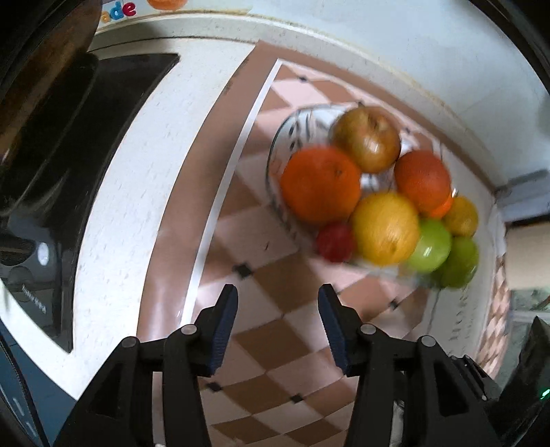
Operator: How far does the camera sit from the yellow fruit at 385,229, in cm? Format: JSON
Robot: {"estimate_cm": 13.4}
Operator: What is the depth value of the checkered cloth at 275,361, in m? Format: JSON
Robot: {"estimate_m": 0.170}
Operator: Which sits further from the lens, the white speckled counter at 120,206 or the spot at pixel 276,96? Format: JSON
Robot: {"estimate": "spot at pixel 276,96"}
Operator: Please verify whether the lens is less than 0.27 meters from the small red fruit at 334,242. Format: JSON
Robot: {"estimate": true}
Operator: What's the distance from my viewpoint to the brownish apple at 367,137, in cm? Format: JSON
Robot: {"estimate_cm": 14.6}
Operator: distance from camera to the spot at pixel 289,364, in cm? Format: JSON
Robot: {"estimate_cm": 17.2}
